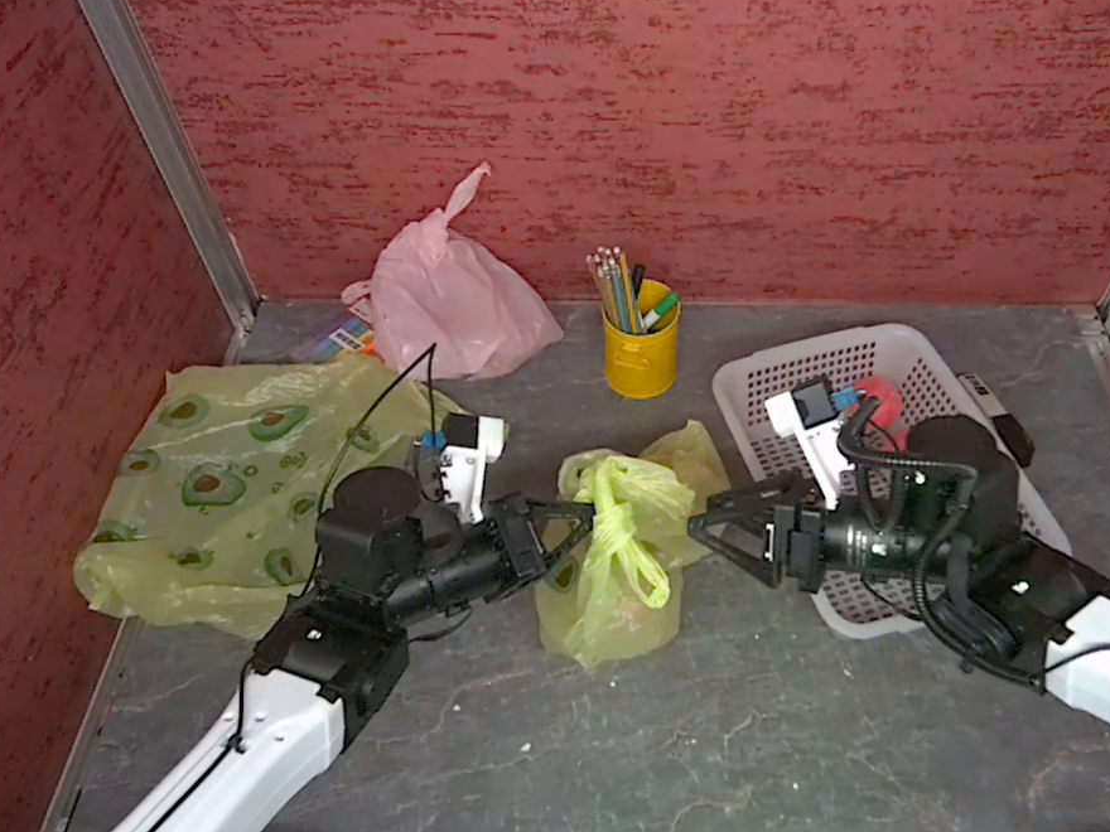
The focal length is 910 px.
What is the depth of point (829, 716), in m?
0.89
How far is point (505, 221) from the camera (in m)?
1.17
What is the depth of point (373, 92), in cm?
101.6
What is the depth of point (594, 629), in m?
0.78
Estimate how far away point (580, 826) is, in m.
0.83
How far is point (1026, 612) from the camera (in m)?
0.57
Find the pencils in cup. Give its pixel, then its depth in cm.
(619, 284), 104.0 cm
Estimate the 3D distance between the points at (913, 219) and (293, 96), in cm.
75.2
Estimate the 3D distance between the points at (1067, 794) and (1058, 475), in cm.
36.7
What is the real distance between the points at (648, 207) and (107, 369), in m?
0.63
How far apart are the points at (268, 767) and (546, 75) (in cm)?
74.5
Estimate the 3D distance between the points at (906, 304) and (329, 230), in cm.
76.9
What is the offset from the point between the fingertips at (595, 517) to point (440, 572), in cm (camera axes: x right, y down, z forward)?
-10.8, 2.8, -9.3
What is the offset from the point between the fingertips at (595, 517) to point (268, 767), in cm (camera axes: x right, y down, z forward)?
-17.3, 10.8, -24.3
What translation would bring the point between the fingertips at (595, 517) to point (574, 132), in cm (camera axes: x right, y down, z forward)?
-3.9, -40.4, 29.5
